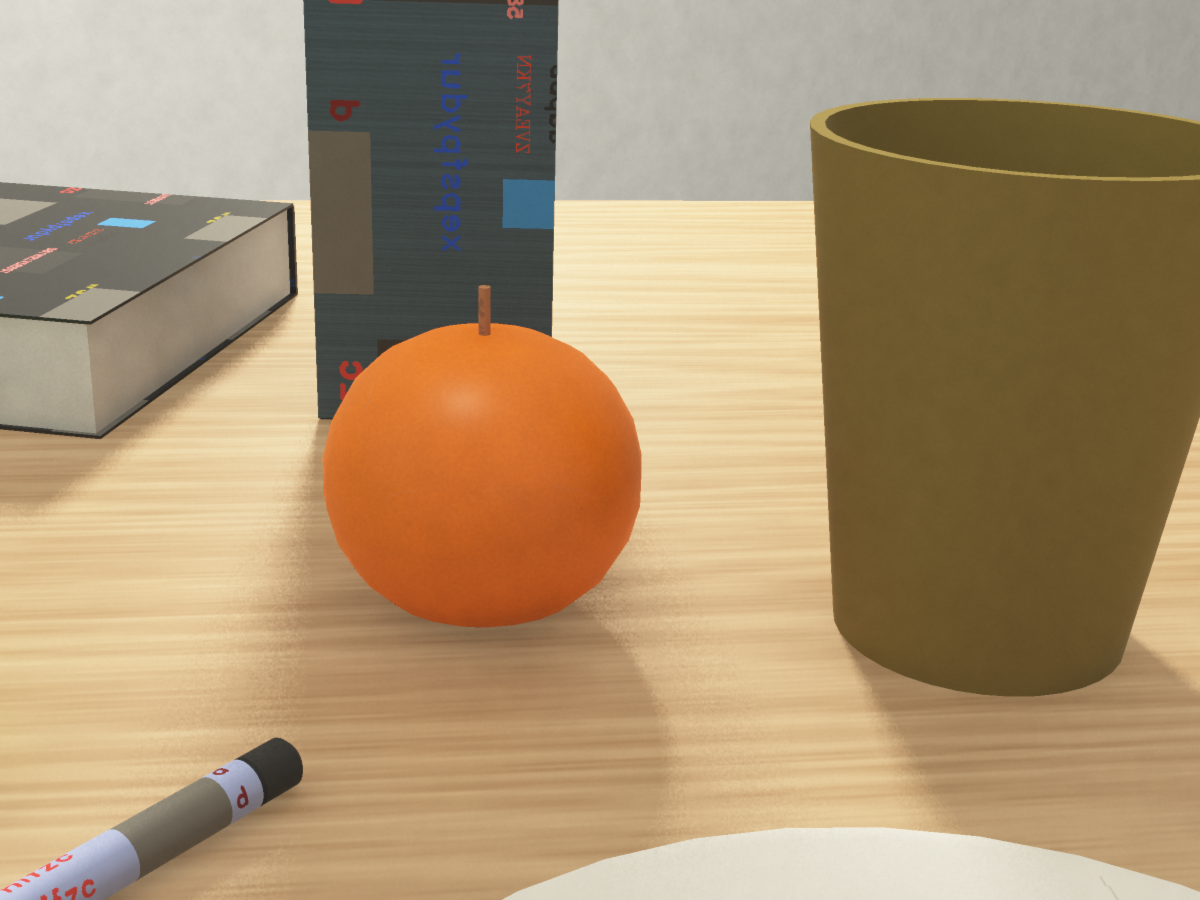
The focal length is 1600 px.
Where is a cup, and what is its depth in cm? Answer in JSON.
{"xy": [1003, 378], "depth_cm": 29.3}
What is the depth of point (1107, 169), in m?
0.35
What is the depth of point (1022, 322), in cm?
28.7
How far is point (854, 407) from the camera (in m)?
0.32
